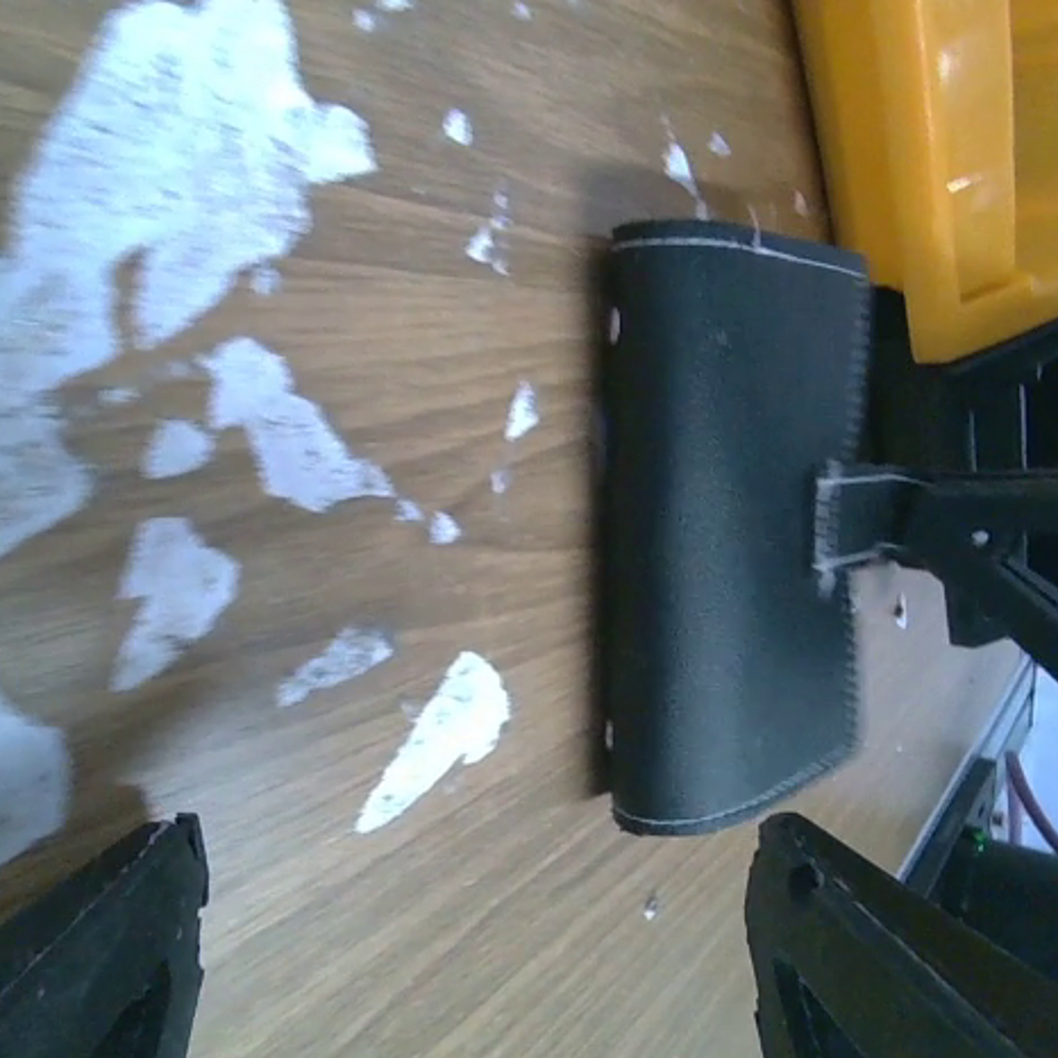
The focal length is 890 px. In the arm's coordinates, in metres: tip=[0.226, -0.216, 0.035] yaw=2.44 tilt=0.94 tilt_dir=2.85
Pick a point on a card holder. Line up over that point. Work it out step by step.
Card holder: at (732, 521)
Where the gripper would land: (302, 811)
Error right in the image ~ 0.079 m
Error up in the image ~ 0.032 m
Image right, in the arm's axes = (cos(yaw), sin(yaw)) = (cos(2.44), sin(2.44)) = (-0.764, 0.645)
Image up, in the arm's axes = (-sin(yaw), cos(yaw)) = (-0.645, -0.764)
Move = error right * image right + error up * image up = 0.079 * (-0.764, 0.645) + 0.032 * (-0.645, -0.764) = (-0.081, 0.027) m
New position = tip + move = (0.226, -0.216) + (-0.081, 0.027) = (0.145, -0.189) m
Length of the move = sqrt((-0.081)**2 + 0.027**2) = 0.085 m
Lined up already (within 0.02 m)? 0.085 >= 0.02, so no
